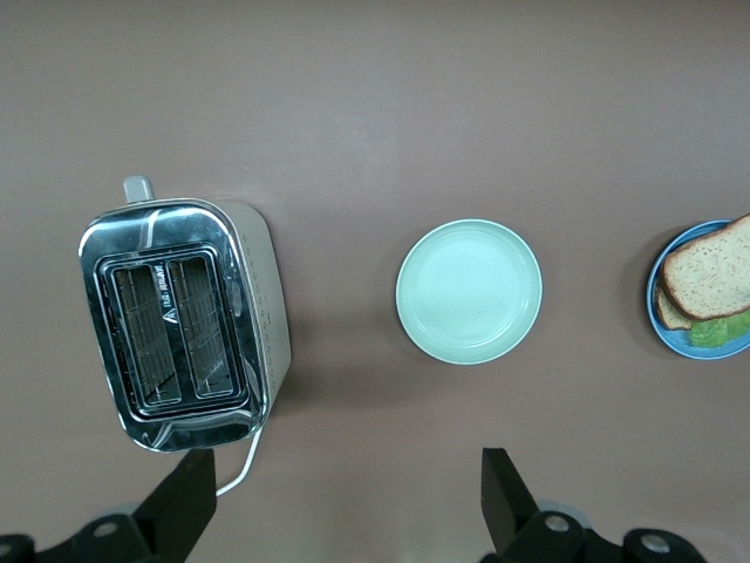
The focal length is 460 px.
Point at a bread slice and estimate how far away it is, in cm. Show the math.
Location: (707, 272)
Edges: (705, 235), (705, 319)
Size in pixels = 319 − 235 = 84 px
Real size ≈ 11.5 cm
Depth = focal length × real size / size in pixels = 460 × 11.5 / 84 = 63.0 cm
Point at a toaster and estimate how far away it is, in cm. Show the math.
Location: (183, 284)
Edges: (163, 199), (218, 443)
Size in pixels = √((218 − 163)² + (443 − 199)²) = 250 px
Real size ≈ 24.5 cm
Depth = focal length × real size / size in pixels = 460 × 24.5 / 250 = 45.1 cm
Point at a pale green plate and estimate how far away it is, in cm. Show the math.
Location: (470, 278)
Edges: (396, 292), (541, 292)
Size in pixels = 541 − 396 = 145 px
Real size ≈ 19.9 cm
Depth = focal length × real size / size in pixels = 460 × 19.9 / 145 = 63.1 cm
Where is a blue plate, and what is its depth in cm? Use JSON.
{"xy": [675, 339], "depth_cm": 64.8}
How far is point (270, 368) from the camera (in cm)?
47.7
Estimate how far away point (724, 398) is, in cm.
68.0
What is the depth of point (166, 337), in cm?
46.3
